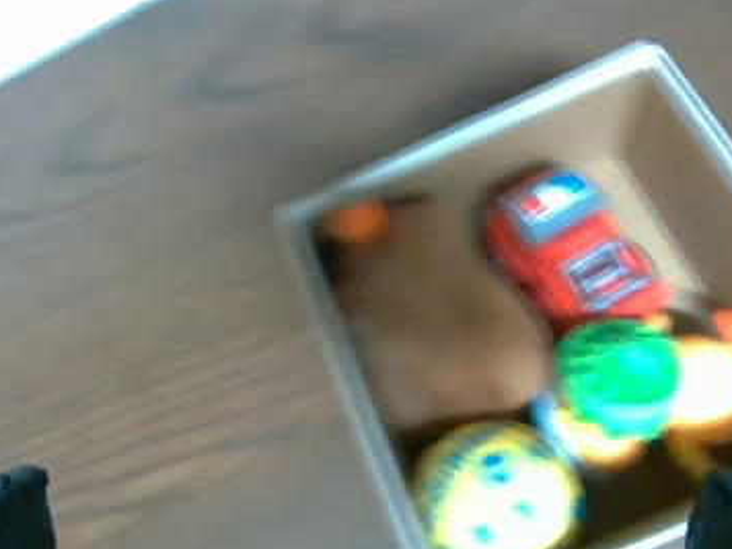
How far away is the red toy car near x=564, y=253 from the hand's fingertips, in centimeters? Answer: 23.5 cm.
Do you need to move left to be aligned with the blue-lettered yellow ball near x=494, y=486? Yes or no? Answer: No.
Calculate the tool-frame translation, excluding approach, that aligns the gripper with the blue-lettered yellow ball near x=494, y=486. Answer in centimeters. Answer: 5.2 cm right and 11.8 cm down.
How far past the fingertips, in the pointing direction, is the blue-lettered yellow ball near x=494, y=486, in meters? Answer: 0.125 m.
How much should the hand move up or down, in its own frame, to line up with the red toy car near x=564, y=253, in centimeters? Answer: 5.7 cm down.
